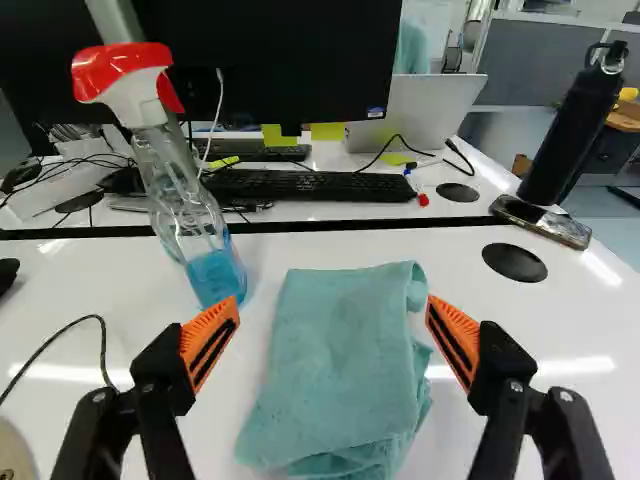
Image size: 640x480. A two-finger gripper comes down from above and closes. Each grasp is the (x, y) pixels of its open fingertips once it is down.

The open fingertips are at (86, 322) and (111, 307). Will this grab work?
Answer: No

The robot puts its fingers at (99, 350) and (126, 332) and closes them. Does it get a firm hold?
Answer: Yes

